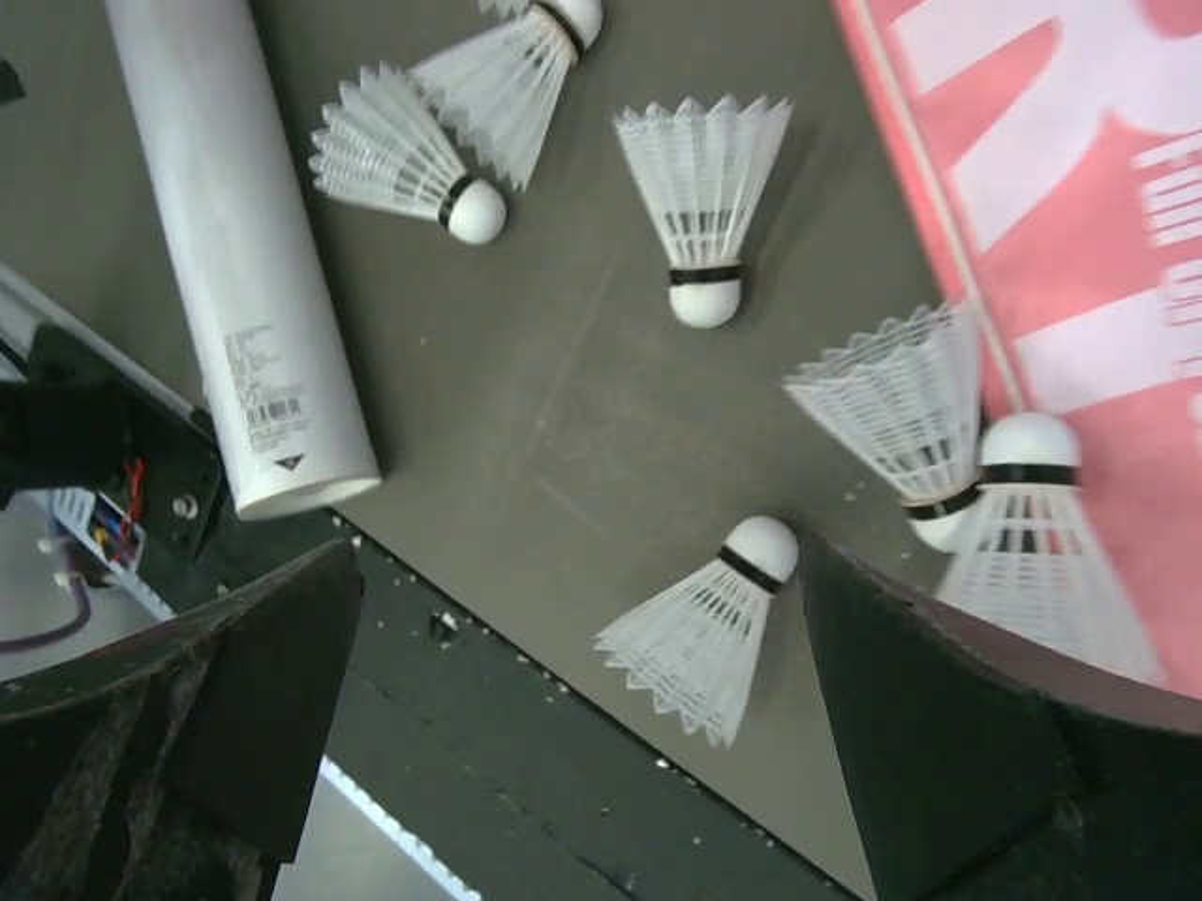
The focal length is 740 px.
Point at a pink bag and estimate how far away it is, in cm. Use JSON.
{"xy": [1041, 121], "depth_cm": 22.7}
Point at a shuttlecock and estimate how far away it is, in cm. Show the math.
Position in the image: (385, 158)
Endpoints: (362, 206), (447, 138)
Size in pixels = sqrt((447 - 362)**2 + (206 - 138)**2) = 109 px
True size ~ 4.9 cm
Depth = focal length * true size / size in pixels = 740 * 4.9 / 109 = 33.3 cm
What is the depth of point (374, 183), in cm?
31.4
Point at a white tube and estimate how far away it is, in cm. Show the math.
Position in the image: (297, 455)
Endpoints: (174, 264), (306, 228)
Size in pixels = sqrt((306 - 174)**2 + (264 - 228)**2) = 137 px
True size ~ 6.1 cm
Depth = focal length * true size / size in pixels = 740 * 6.1 / 137 = 32.9 cm
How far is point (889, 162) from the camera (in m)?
0.26
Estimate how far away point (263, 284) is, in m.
0.33
